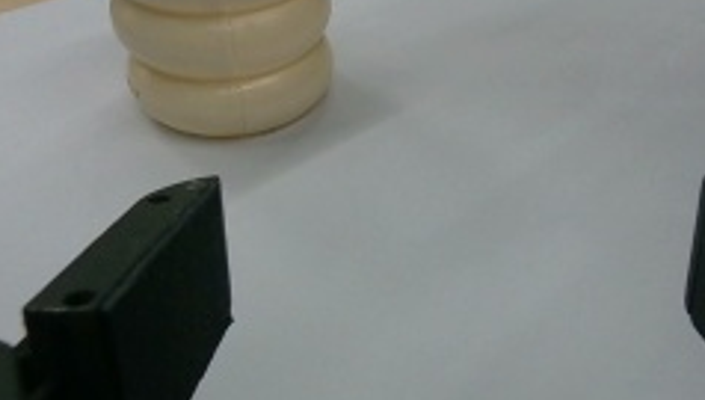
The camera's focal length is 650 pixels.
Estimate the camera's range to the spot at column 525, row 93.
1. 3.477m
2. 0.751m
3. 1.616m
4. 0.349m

4. 0.349m

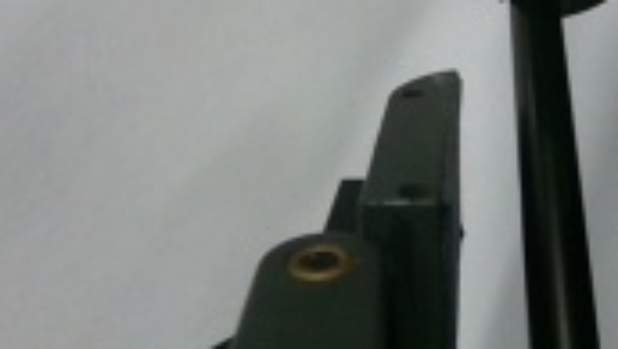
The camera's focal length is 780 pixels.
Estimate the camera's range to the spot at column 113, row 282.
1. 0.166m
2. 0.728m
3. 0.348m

1. 0.166m

